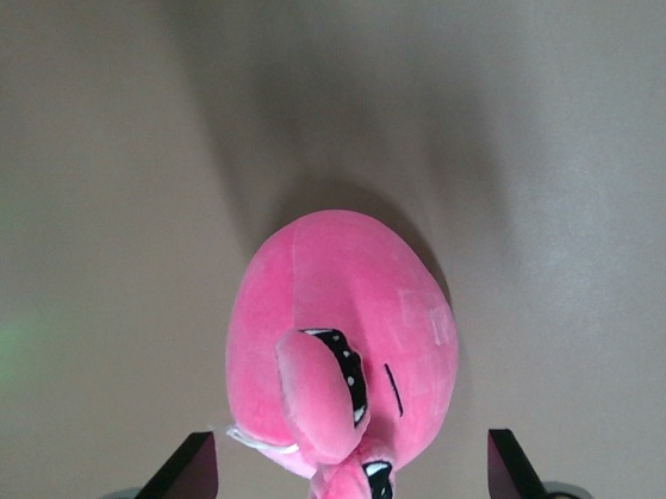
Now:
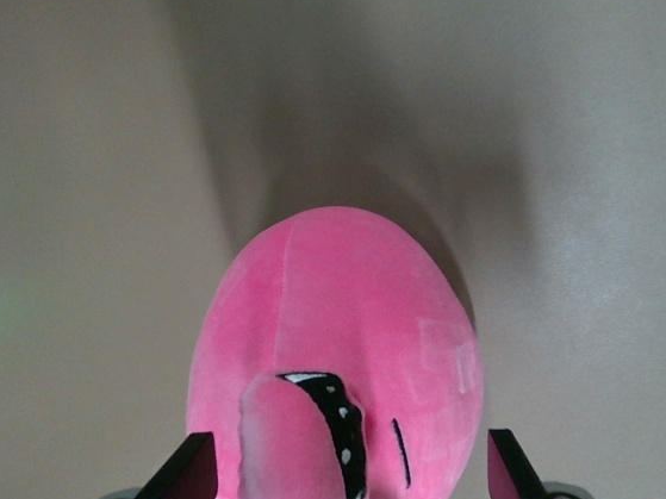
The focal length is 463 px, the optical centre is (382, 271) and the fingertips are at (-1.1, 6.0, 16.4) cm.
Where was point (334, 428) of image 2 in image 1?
[341, 361]
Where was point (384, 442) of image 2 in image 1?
[379, 381]
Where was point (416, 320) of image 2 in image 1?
[396, 291]
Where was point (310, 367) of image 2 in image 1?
[320, 326]
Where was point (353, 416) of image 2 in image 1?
[353, 357]
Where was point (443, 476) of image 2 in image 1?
[429, 408]
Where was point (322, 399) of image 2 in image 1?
[330, 344]
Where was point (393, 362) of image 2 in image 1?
[381, 322]
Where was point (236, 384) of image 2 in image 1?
[266, 348]
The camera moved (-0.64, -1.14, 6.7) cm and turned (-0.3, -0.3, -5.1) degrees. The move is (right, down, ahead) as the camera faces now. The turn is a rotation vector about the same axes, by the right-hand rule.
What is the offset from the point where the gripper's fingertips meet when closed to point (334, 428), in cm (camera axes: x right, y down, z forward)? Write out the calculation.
In image 1: (341, 361)
Lens distortion: small
With the camera's turn undone = (341, 361) rotated by (0.3, 0.3, 5.1) degrees = (336, 355)
Parallax in y = 355 - 428 = -73 px
Pixels from centre = 355 - 271 = 84 px
Depth = (focal length * move down - pixels from centre * move ahead) / parallax = (463 * (-1.14) - 84 * 6.7) / (-73) = (-527.82 - 562.8) / (-73) = -1090.62 / (-73) = 14.9 cm
Right of the camera = (x - centre x) * depth / focal length = (334 - 382) * 14.9 / 463 = -1.5 cm
Down from the camera = (y - centre y) * depth / focal length = (428 - 271) * 14.9 / 463 = 5.1 cm
Offset = (right, down, depth) - fingertips = (-1.5, 5.1, 14.9) - (-1.1, 6.0, 16.4) = (-0.4, -0.9, -1.5) cm
Between the fingers? maybe
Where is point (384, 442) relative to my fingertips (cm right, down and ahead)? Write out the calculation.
In image 1: (379, 381)
Lens distortion: small
With the camera's turn undone = (379, 381) rotated by (0.3, 0.3, 5.1) degrees = (372, 378)
Parallax in y = 378 - 442 = -64 px
Pixels from centre = 378 - 271 = 107 px
Depth = (focal length * move down - pixels from centre * move ahead) / parallax = (463 * (-1.14) - 107 * 6.7) / (-64) = (-527.82 - 716.9) / (-64) = -1244.72 / (-64) = 19.4 cm
Right of the camera = (x - centre x) * depth / focal length = (384 - 382) * 19.4 / 463 = 0.1 cm
Down from the camera = (y - centre y) * depth / focal length = (442 - 271) * 19.4 / 463 = 7.2 cm
Offset = (right, down, depth) - fingertips = (0.1, 7.2, 19.4) - (-1.1, 6.0, 16.4) = (1.2, 1.2, 3.0) cm
Between the fingers? no
